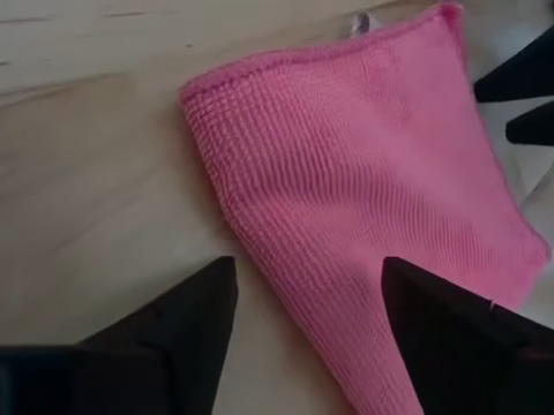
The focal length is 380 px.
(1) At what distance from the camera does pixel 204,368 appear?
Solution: approx. 7.7 centimetres
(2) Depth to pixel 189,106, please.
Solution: approx. 9.2 centimetres
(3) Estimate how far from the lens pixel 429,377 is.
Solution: approx. 7.9 centimetres
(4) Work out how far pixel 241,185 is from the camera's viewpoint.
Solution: approx. 9.6 centimetres
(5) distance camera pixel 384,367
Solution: approx. 11.4 centimetres
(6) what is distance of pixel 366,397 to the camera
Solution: approx. 11.3 centimetres
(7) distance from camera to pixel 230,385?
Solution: approx. 9.8 centimetres
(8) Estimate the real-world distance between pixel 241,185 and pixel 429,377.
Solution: approx. 6.2 centimetres
